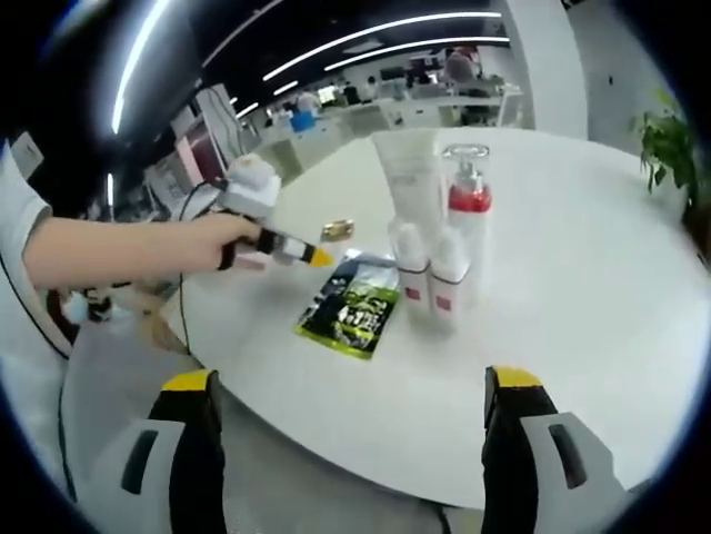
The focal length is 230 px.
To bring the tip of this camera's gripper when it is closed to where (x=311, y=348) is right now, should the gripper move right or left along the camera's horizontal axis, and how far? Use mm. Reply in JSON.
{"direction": "left", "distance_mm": 59}

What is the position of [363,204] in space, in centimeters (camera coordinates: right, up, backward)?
(2.8, 14.3, -50.8)

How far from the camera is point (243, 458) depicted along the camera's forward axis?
17.7cm

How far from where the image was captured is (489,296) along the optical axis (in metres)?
0.24

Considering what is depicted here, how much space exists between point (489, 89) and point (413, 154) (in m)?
3.42

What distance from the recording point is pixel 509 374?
0.264 ft

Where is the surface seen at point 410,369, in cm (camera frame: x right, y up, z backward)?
(5.9, -10.0, -21.4)

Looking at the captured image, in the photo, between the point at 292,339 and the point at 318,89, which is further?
the point at 318,89

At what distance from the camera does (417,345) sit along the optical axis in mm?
231

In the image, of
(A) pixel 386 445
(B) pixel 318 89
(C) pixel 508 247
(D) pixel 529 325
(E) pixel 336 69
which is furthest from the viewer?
(B) pixel 318 89

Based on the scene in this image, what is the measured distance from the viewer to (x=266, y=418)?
21.2cm

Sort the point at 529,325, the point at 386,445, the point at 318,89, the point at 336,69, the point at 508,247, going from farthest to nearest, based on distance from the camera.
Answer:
the point at 318,89 > the point at 336,69 > the point at 508,247 > the point at 529,325 > the point at 386,445

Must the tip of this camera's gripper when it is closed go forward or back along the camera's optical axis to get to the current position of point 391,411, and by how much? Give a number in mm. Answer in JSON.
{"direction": "forward", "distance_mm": 60}

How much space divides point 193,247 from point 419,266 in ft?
0.79

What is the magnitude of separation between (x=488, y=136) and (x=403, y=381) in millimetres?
909

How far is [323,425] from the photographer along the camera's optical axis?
0.638ft

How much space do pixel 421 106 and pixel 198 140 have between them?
213.4cm

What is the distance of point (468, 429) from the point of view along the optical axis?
15.0 cm

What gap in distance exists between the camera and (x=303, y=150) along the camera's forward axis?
2.76 meters

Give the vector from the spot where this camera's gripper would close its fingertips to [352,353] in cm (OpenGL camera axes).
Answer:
(-1.0, -3.7, -12.1)

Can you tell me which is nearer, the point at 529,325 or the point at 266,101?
the point at 529,325

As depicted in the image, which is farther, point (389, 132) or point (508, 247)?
point (508, 247)

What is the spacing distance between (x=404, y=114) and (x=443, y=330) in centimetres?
243.9

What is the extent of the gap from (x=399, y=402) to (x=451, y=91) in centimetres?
417.2

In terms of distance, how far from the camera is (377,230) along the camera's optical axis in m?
0.41

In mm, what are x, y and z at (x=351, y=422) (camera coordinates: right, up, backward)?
(0, -145, -190)

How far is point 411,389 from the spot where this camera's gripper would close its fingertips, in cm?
10.2
